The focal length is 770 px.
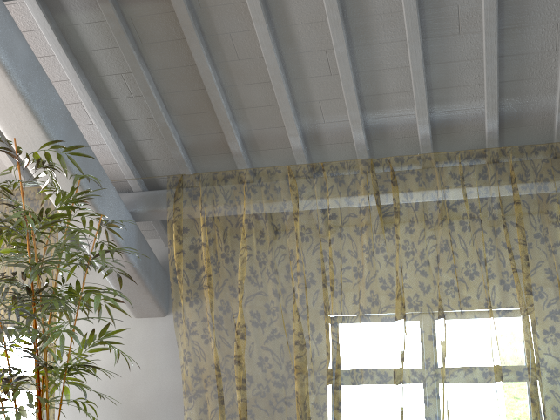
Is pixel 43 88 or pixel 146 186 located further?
pixel 146 186

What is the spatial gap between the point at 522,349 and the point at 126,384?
5992mm

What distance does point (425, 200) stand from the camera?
10.8m

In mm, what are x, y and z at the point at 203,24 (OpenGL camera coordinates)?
(-453, 1094, -4576)

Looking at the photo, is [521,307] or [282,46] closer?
[282,46]

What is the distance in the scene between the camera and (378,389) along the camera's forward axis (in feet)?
34.9

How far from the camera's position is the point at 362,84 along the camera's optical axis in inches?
190

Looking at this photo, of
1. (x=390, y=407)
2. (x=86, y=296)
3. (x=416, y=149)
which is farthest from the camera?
(x=390, y=407)

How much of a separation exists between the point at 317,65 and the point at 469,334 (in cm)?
568

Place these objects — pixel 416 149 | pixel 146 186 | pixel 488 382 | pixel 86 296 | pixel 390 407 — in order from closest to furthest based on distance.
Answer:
1. pixel 86 296
2. pixel 416 149
3. pixel 146 186
4. pixel 488 382
5. pixel 390 407

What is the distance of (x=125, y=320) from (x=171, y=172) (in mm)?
1386

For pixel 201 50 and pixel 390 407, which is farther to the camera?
pixel 390 407

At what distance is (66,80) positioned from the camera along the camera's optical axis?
5030 millimetres

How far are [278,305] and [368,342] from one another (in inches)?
59.2

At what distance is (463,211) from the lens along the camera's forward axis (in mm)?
10944

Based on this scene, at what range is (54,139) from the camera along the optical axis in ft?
15.3

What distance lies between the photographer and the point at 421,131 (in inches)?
198

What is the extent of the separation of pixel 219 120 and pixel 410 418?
19.6 ft

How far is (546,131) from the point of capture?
16.4 ft

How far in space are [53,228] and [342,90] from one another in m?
1.93

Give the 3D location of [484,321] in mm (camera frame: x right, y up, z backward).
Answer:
(2763, -1511, -10409)

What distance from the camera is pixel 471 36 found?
447 cm

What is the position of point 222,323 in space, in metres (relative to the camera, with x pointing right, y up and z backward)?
(-0.88, -1.75, -11.88)
